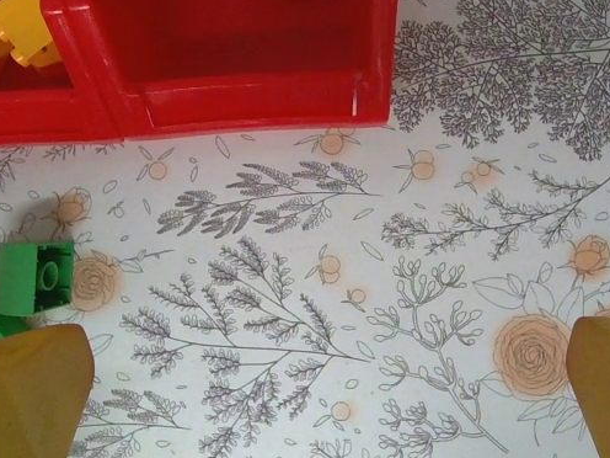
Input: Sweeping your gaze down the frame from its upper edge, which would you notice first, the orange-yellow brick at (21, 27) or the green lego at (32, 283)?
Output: The orange-yellow brick.
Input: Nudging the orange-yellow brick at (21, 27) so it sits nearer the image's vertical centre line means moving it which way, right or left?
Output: Right.
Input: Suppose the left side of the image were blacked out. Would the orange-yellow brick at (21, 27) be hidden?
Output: Yes.
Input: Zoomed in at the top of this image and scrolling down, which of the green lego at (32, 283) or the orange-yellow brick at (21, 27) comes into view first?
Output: The orange-yellow brick.
